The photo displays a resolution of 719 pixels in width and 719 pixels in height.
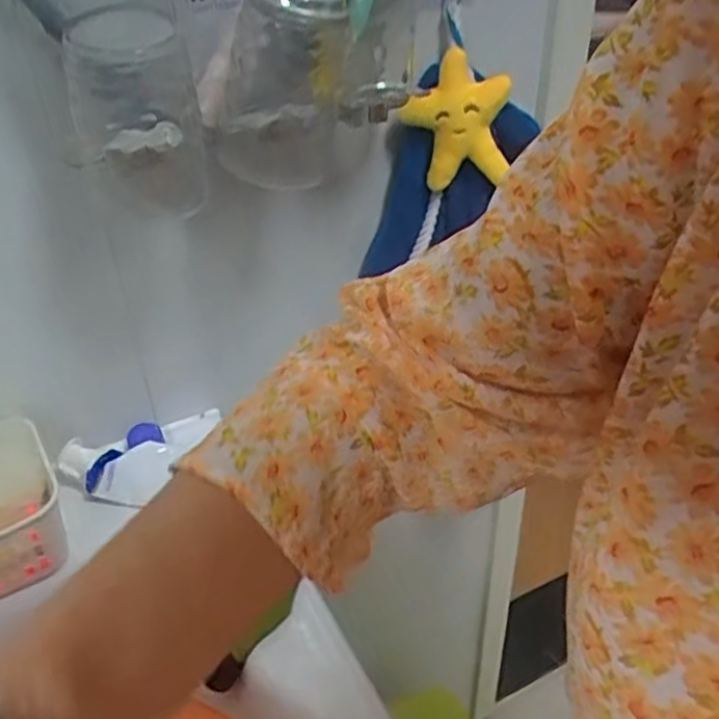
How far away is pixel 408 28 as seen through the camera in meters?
0.497

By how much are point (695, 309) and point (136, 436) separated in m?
0.480

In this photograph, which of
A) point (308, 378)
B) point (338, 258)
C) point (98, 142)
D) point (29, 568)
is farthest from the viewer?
point (338, 258)

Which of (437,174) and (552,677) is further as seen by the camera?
(552,677)

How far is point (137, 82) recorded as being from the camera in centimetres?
36.4

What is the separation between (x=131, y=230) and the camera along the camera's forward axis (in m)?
0.533

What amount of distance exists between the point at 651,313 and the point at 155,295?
1.555 ft

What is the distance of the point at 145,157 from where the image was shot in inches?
16.28

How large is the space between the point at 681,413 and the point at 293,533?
134 millimetres

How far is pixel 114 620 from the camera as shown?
206 millimetres

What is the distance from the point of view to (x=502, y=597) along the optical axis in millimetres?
1093

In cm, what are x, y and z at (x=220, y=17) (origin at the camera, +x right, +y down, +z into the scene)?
(-8.0, -19.8, 42.6)

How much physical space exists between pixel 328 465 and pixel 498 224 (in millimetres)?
109

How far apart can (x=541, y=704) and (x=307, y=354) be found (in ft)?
3.679

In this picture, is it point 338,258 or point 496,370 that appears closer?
point 496,370

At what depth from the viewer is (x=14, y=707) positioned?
173 mm

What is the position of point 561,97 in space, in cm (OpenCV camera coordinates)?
(17.5, -22.7, 63.9)

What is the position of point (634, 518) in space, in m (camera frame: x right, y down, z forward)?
(0.085, 0.049, 0.227)

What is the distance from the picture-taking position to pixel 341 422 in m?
0.286

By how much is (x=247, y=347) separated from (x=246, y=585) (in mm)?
498

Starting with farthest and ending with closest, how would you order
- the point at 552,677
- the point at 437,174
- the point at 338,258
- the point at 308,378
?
1. the point at 552,677
2. the point at 338,258
3. the point at 437,174
4. the point at 308,378

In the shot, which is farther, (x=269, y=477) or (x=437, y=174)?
(x=437, y=174)

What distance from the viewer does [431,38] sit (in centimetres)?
56.1
